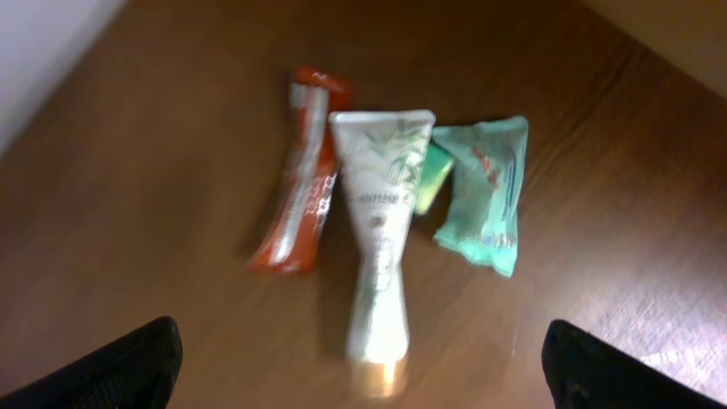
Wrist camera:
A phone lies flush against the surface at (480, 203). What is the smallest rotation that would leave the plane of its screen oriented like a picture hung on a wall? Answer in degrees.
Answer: 47
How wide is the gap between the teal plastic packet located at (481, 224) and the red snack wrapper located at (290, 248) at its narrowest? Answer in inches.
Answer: 2.9
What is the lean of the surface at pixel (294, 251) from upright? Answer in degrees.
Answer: 66
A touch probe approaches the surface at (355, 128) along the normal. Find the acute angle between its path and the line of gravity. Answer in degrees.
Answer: 21
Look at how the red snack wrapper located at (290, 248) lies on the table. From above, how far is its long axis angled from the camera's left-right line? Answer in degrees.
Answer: 79
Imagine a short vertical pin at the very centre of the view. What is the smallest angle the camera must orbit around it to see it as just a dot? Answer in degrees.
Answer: 5
